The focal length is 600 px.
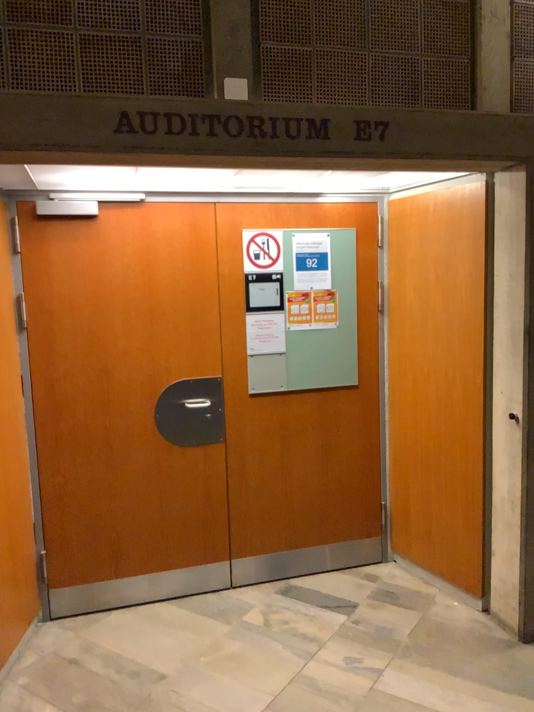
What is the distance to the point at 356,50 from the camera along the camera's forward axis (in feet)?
8.30

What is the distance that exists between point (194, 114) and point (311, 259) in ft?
4.15

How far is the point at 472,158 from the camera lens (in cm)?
237

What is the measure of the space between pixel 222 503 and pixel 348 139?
195cm

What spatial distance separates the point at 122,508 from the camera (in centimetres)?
304

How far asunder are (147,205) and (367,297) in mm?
1273

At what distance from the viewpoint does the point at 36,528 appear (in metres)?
2.93

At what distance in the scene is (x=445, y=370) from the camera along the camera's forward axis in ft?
9.84

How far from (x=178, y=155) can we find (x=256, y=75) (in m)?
0.59

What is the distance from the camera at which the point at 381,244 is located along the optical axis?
10.8 feet

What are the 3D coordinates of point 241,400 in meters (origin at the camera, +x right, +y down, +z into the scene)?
(-0.13, 0.28, 3.16)

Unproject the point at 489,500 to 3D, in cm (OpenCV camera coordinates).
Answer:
(105, 72, 280)

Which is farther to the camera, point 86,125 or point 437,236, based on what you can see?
point 437,236

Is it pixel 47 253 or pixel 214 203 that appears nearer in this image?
pixel 47 253

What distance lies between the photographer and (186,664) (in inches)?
101

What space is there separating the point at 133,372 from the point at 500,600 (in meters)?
2.05

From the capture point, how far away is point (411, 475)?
3.27m

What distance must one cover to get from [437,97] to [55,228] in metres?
1.84

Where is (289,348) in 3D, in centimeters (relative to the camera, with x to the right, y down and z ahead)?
(13, 0, 319)

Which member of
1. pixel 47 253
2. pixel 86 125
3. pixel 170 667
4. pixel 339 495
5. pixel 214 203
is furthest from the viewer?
pixel 339 495

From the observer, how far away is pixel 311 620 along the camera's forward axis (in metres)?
2.86

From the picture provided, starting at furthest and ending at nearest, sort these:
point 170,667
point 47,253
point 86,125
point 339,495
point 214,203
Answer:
point 339,495 → point 214,203 → point 47,253 → point 170,667 → point 86,125

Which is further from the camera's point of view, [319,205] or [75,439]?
[319,205]
